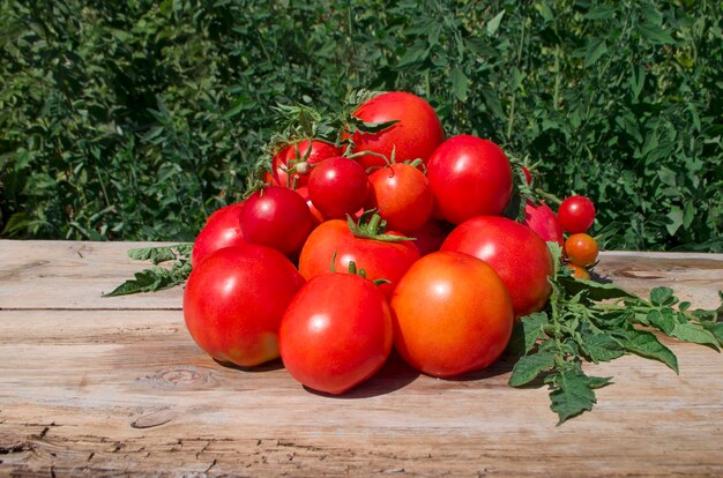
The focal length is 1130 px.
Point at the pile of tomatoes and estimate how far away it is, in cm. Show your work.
Position in the image: (378, 254)
Edge pixels: (184, 296), (593, 209)
Size in the image = √((593 − 184)² + (296 − 209)²) = 418 px
Actual size ≈ 26.1 cm
Distance from the camera = focal length × actual size ÷ size in the image = 1130 × 26.1 ÷ 418 = 70.6 cm
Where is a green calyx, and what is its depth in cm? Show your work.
Position in the image: (372, 228)
Edge pixels: (347, 218), (416, 239)
Size in the image = √((416 − 347)² + (239 − 218)²) = 72 px
Actual size ≈ 4.5 cm
Distance from the camera = focal length × actual size ÷ size in the image = 1130 × 4.5 ÷ 72 = 70.6 cm
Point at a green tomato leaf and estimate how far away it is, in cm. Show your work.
Position in the image: (574, 393)
Edge pixels: (552, 410), (596, 376)
Size in the image = √((596 − 552)² + (410 − 376)²) = 56 px
Actual size ≈ 3.2 cm
Distance from the camera = focal length × actual size ÷ size in the image = 1130 × 3.2 ÷ 56 = 64.6 cm
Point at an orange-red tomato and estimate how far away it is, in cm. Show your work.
Position in the image: (451, 314)
Edge pixels: (445, 375), (456, 252)
Size in the image = √((456 − 445)² + (375 − 252)²) = 123 px
Actual size ≈ 7.4 cm
Distance from the camera = focal length × actual size ÷ size in the image = 1130 × 7.4 ÷ 123 = 68.0 cm
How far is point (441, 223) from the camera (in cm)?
79.1
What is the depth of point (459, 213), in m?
0.756
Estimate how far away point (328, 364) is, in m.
0.645
